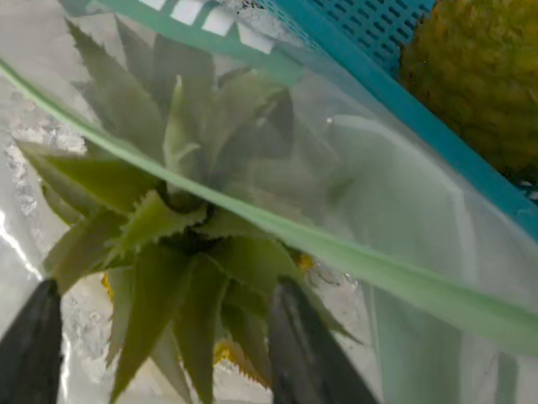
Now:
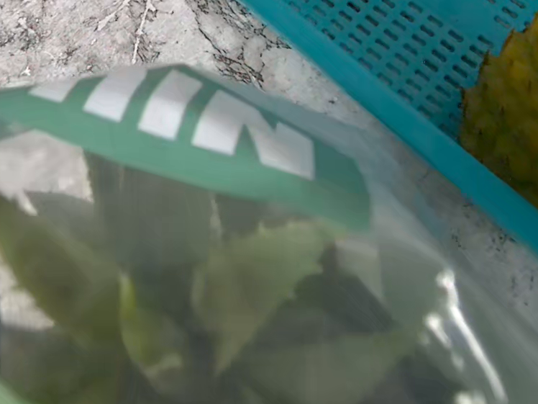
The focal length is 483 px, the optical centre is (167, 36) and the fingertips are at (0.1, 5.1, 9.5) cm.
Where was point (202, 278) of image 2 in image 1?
[207, 108]
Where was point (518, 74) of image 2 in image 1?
[440, 27]
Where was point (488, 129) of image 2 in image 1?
[416, 71]
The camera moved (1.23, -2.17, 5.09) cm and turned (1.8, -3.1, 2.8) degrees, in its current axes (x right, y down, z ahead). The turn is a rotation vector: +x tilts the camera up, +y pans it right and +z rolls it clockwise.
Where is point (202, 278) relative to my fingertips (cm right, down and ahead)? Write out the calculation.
Match in image 1: (207, 108)
Lens distortion: small
Corrected for the turn = (207, 108) rotated by (-1.8, 3.1, -2.8) degrees = (238, 121)
Shift in y = 121 - 278 = -157 px
Pixels from centre = 121 - 36 = 85 px
Depth = (focal length · move down - pixels from centre · move ahead) / shift = (483 · (-2.17) - 85 · 5.09) / (-157) = (-1048.11 - 432.65) / (-157) = -1480.76 / (-157) = 9.4 cm
Right of the camera ≈ 0.7 cm
Down from the camera ≈ 4.4 cm
From the fingertips = (right, down, depth) - fingertips = (0.7, 4.4, 9.4) - (0.1, 5.1, 9.5) = (0.6, -0.7, -0.1) cm
Is that point where the fingertips would close? yes
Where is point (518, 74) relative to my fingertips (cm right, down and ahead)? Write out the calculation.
Match in image 1: (440, 27)
Lens distortion: small
Corrected for the turn = (440, 27) rotated by (-1.8, 3.1, -2.8) degrees = (475, 28)
Shift in y = 28 - 74 = -46 px
Pixels from centre = 28 - 36 = -8 px
Depth = (focal length · move down - pixels from centre · move ahead) / shift = (483 · (-2.17) - (-8) · 5.09) / (-46) = (-1048.11 - (-40.72)) / (-46) = -1007.39 / (-46) = 21.9 cm
Right of the camera = (x - centre x) · depth / focal length = (518 - 167) · 21.9 / 483 = 15.9 cm
Down from the camera = (y - centre y) · depth / focal length = (74 - 36) · 21.9 / 483 = 1.7 cm
From the fingertips = (right, down, depth) - fingertips = (15.9, 1.7, 21.9) - (0.1, 5.1, 9.5) = (15.8, -3.4, 12.4) cm
Is that point where the fingertips would close? no
